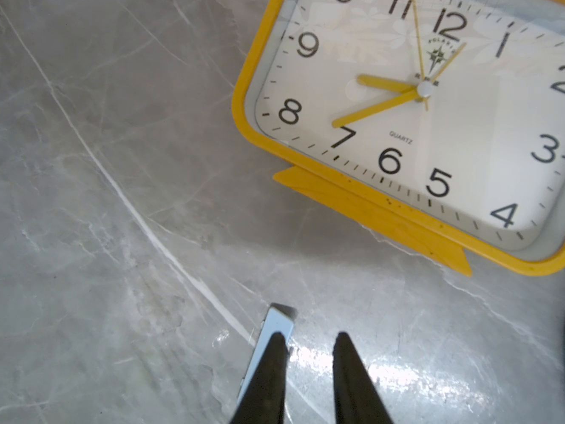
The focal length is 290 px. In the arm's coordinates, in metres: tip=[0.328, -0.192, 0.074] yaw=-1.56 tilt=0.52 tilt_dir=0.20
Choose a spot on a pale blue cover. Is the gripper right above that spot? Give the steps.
Pale blue cover: at (276, 319)
Where the gripper would land: (320, 292)
Offset right in the image ≈ -0.024 m
Offset up in the image ≈ -0.015 m
Image right, in the arm's axes = (cos(yaw), sin(yaw)) = (cos(-1.56), sin(-1.56)) = (0.011, -1.000)
Image up, in the arm's axes = (-sin(yaw), cos(yaw)) = (1.000, 0.011)
Move = offset right · image right + offset up · image up = -0.024 · (0.011, -1.000) + (-0.015) · (1.000, 0.011) = (-0.015, 0.024) m
Target = tip + move = (0.328, -0.192) + (-0.015, 0.024) = (0.313, -0.168) m
Distance to move = √((-0.015)² + 0.024²) = 0.028 m
Lined up (within 0.02 m)? 0.028 ≥ 0.02, so no
